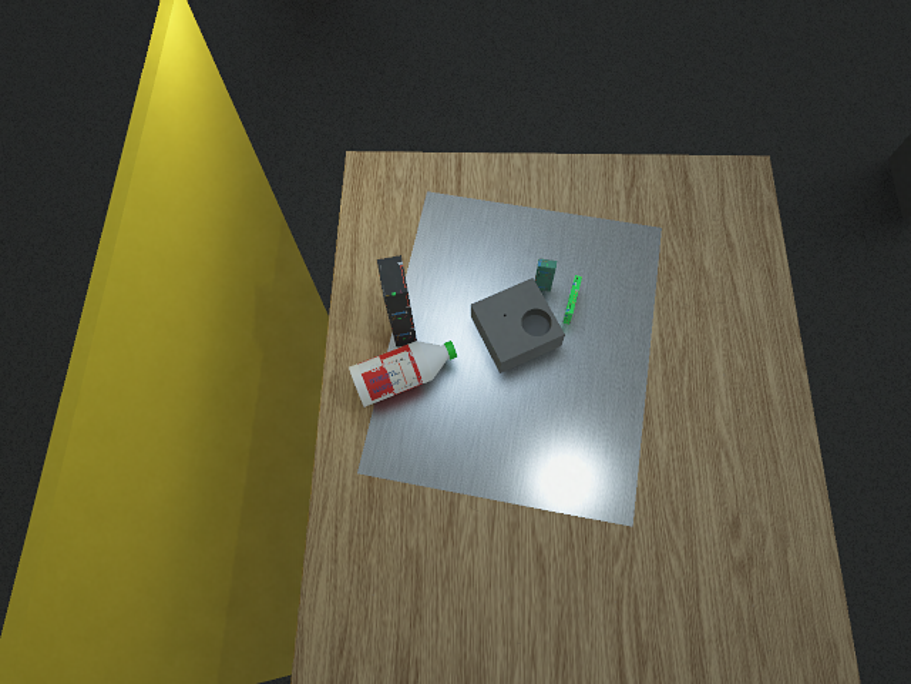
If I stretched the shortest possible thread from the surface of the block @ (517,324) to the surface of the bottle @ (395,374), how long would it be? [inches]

Approximately 2.2 inches.

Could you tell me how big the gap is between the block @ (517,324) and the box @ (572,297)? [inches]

Approximately 0.8 inches.

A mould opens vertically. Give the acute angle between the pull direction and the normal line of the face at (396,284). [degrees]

Approximately 0°.

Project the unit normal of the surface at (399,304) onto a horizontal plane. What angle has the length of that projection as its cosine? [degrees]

Approximately 0°.

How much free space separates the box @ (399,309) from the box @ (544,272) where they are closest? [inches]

Approximately 8.6 inches.

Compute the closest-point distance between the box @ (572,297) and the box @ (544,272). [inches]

Approximately 1.3 inches.

